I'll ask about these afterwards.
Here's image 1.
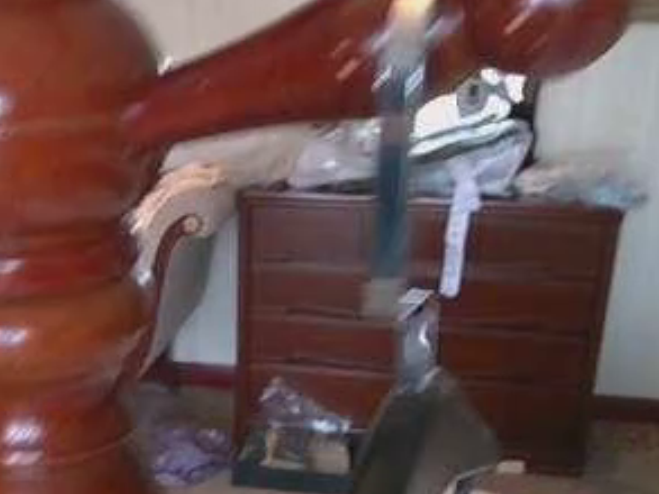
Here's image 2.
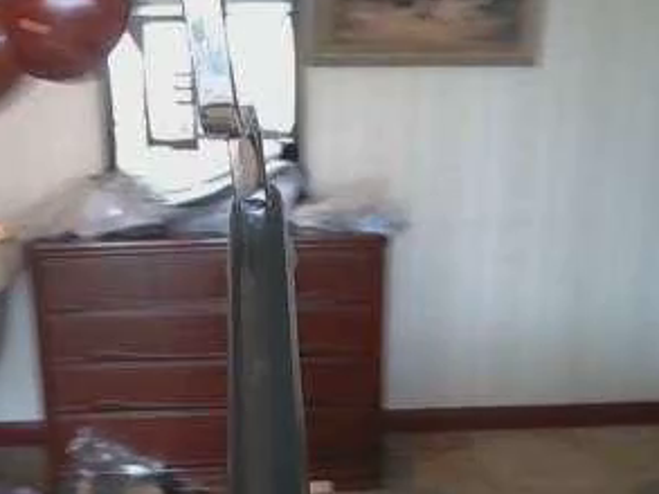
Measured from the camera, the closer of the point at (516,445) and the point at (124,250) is the point at (124,250).
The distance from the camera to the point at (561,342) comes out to 3.62 m.
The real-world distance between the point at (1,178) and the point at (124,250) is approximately 0.73 m.
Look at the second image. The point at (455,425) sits 3.60 m from the camera.
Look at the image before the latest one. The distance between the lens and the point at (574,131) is 3.25 m.
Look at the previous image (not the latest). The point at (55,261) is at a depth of 0.23 m.
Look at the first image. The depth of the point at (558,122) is 3.24 m.
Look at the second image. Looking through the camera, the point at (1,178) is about 3.20 m away.
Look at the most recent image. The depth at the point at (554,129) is 3.46 m.
